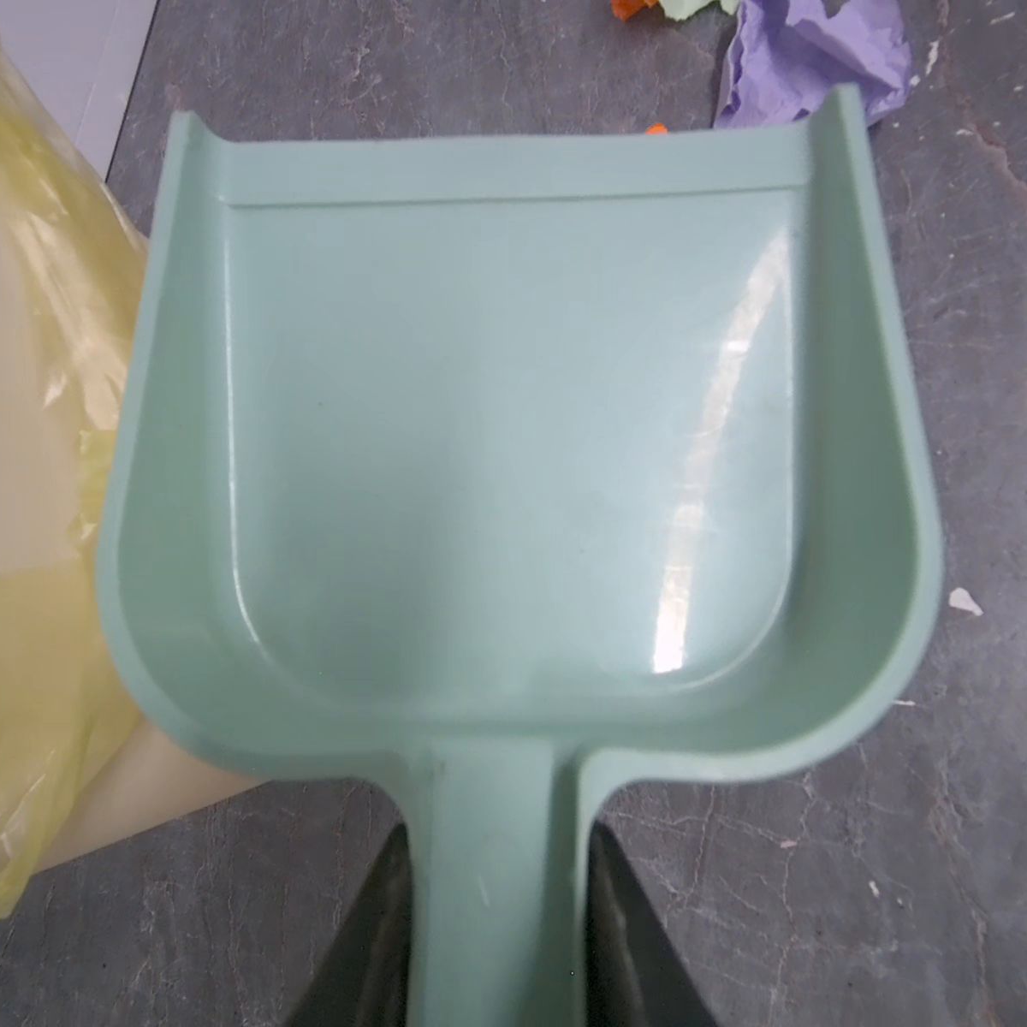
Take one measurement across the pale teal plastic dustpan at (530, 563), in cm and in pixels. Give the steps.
Real size ≈ 13.4 cm
Edges: (98, 579), (941, 548)
Size in the image = √((941 - 98)² + (579 - 548)²) = 844 px
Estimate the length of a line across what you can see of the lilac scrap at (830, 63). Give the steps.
Real size ≈ 7.5 cm
Edges: (725, 63), (911, 63)
Size in the image = 911 - 725 = 186 px
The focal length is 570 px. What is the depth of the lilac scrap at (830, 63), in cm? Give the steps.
Distance from the camera = focal length · real size / size in the image = 570 · 7.5 / 186 = 23.0 cm
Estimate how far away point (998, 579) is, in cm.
19.9
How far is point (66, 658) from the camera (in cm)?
12.8
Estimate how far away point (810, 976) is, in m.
0.202
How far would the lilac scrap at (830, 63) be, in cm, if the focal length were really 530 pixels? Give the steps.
Distance from the camera = focal length · real size / size in the image = 530 · 7.5 / 186 = 21.4 cm
